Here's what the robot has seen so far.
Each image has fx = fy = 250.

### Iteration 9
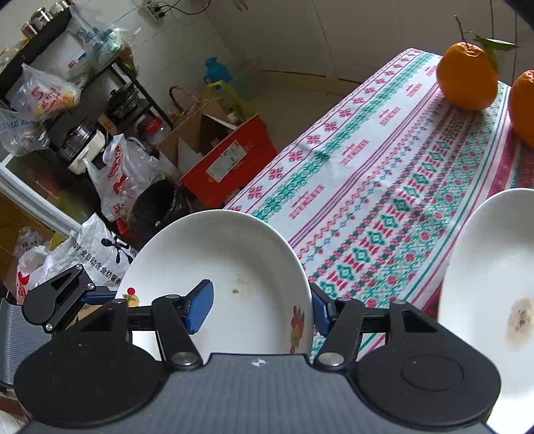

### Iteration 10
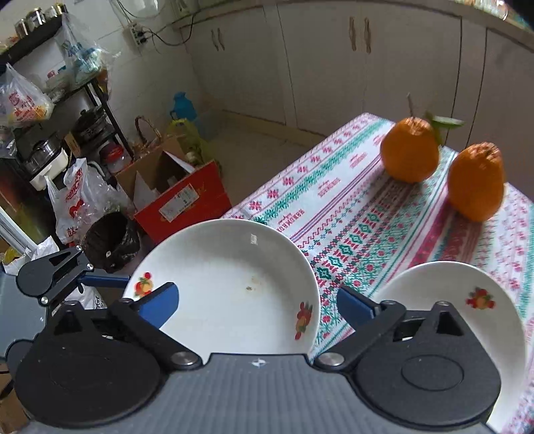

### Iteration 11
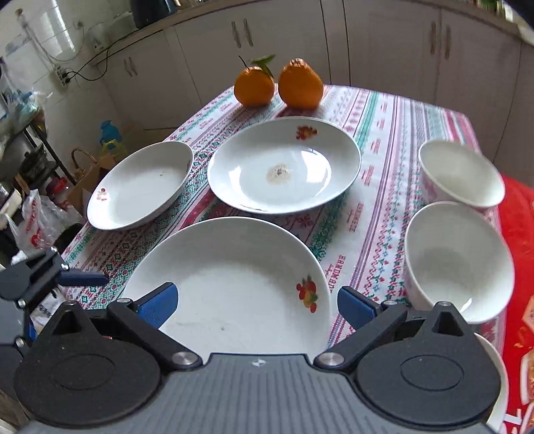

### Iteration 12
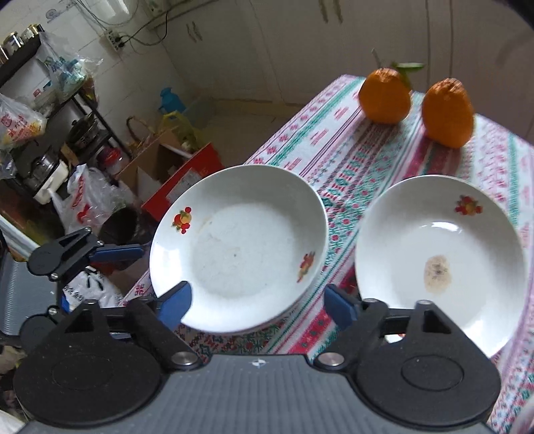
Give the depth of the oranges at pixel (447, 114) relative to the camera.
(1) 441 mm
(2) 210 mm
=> 2
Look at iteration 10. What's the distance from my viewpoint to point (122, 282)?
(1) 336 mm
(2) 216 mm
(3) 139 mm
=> 2
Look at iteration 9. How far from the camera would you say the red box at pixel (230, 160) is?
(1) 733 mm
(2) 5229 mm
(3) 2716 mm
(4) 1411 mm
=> 1
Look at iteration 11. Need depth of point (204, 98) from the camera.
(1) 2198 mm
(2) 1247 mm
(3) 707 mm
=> 2
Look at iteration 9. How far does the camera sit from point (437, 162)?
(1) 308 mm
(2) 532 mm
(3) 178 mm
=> 3
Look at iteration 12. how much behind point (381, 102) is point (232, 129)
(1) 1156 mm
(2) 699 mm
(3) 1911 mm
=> 1
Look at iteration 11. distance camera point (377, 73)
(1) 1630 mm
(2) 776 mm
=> 2
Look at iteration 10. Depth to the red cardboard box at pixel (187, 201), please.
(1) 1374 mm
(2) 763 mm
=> 2
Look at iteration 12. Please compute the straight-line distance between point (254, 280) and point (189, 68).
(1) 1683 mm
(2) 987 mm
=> 1
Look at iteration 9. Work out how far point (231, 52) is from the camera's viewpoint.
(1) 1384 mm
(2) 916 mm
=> 1
